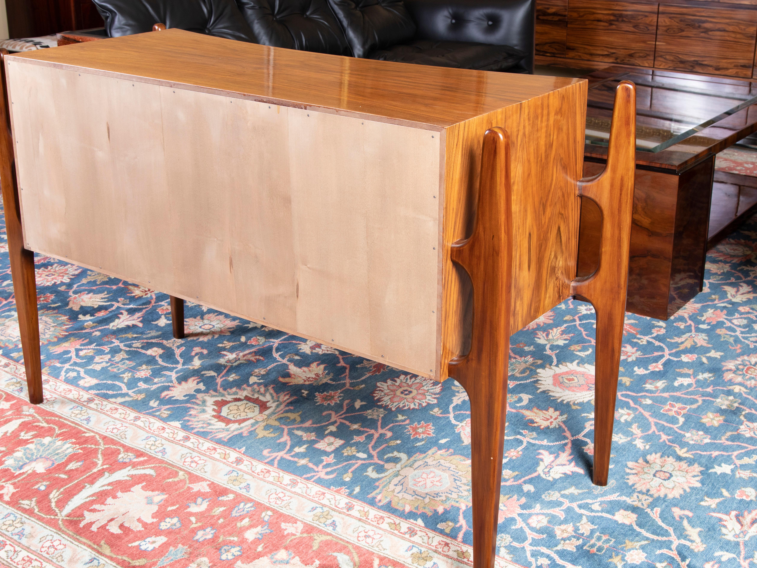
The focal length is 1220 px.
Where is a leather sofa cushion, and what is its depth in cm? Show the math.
Position in the image: (453, 54)
Opposite edges: (369, 54), (524, 58)
Size in the image = √((524 - 369)² + (58 - 54)²) = 155 px
True size ≈ 61.9 cm
Depth = focal length × true size / size in the image = 1220 × 61.9 / 155 = 487.2 cm
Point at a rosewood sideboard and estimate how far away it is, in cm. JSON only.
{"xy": [325, 206], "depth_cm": 211.8}
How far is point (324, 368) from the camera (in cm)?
305.2
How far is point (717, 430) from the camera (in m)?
2.71
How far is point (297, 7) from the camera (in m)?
4.71
